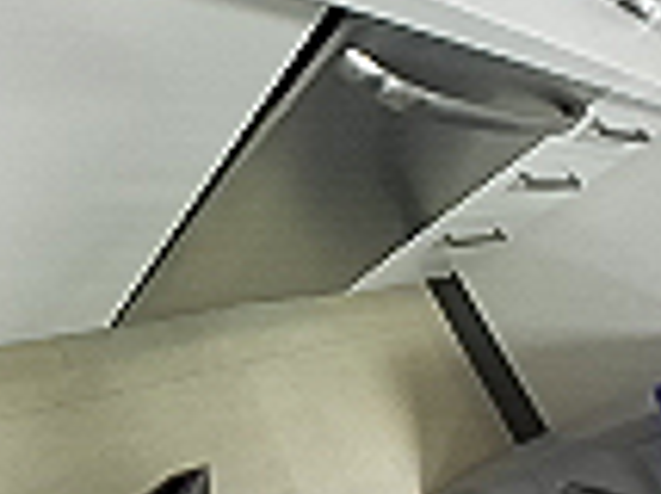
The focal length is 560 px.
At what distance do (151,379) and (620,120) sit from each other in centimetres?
108.5

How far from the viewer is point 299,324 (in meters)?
1.44

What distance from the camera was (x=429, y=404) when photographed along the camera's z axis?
1.56 metres

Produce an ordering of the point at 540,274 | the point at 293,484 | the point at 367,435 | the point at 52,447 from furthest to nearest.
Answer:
the point at 540,274 > the point at 367,435 > the point at 293,484 > the point at 52,447

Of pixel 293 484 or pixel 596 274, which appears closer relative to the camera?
pixel 293 484

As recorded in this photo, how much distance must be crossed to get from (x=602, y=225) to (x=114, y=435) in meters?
1.26

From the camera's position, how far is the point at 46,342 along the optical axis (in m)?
1.03

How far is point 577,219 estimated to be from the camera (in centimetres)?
153.3

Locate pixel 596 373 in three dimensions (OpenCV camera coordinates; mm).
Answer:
(697, 336, 1541)

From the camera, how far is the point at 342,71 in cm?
58.3

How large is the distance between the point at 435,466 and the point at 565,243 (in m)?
0.68

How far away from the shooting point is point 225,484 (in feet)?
3.57

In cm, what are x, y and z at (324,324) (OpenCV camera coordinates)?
(-1.9, 20.5, 148.8)

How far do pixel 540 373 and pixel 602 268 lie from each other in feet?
1.14

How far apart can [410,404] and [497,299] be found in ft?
1.40

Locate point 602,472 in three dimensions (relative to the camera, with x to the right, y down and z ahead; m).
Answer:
(0.459, 0.384, 0.989)

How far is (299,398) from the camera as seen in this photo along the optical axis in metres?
1.31

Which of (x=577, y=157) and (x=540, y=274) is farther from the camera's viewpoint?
(x=540, y=274)

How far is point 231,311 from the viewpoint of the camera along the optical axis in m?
1.33

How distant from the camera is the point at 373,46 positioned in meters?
0.58

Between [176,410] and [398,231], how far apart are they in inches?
23.30

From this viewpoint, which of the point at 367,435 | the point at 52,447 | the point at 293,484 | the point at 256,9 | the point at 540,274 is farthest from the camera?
the point at 540,274
